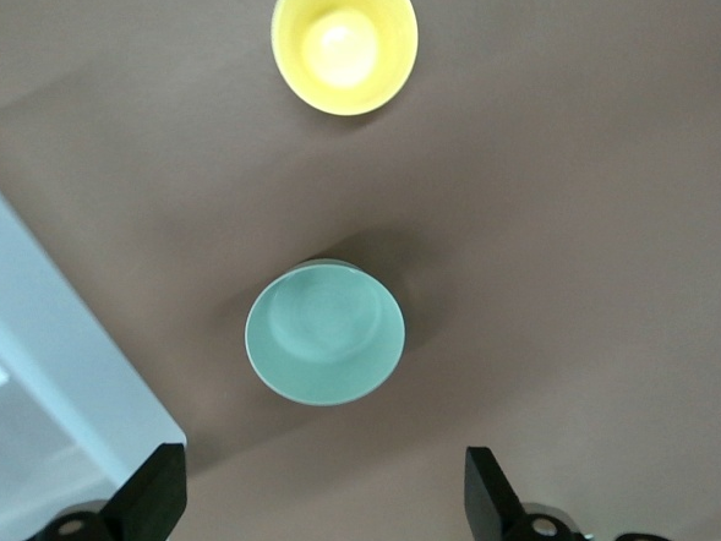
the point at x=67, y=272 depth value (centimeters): 36
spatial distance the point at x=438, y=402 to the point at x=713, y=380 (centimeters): 25
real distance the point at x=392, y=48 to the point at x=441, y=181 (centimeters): 10
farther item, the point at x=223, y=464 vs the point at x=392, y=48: point at x=223, y=464
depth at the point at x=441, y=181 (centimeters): 36
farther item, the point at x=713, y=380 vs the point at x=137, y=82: point at x=713, y=380
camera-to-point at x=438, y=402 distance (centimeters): 42
